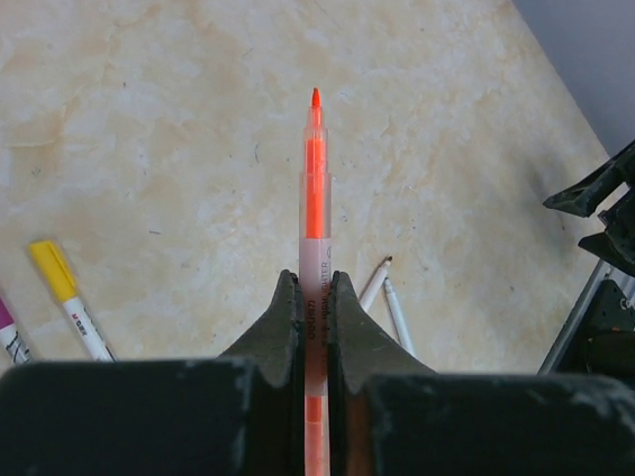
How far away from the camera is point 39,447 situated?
0.101 ft

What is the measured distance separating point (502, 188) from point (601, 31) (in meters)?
0.27

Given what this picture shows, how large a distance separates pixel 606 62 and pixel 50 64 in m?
0.64

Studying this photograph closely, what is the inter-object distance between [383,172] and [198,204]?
6.94 inches

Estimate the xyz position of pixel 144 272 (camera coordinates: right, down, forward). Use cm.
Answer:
(-12.0, 2.4, 30.4)

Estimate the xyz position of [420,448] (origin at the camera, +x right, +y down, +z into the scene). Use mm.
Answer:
(7, 15, 31)

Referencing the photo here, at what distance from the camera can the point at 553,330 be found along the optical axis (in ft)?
1.60

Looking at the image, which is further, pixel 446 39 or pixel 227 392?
pixel 446 39

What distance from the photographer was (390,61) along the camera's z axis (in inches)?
17.13

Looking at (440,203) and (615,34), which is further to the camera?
(615,34)

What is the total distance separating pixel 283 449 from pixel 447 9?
536mm

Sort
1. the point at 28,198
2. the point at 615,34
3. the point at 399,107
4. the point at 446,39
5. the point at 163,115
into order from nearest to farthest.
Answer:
the point at 28,198, the point at 163,115, the point at 399,107, the point at 446,39, the point at 615,34

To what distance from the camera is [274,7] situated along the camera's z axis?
1.252 feet

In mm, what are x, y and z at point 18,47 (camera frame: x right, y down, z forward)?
(-199, -127, 287)

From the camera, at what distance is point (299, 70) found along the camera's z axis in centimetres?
38.4

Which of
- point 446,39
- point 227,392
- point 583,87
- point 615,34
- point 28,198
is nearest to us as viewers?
point 227,392

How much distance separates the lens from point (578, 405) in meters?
0.03

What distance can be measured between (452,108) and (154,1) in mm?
305

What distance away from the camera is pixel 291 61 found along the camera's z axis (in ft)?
1.25

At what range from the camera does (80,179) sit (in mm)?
293

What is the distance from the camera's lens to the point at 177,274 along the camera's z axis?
0.31 meters

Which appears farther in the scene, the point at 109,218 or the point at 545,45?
the point at 545,45

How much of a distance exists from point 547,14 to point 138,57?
20.55 inches
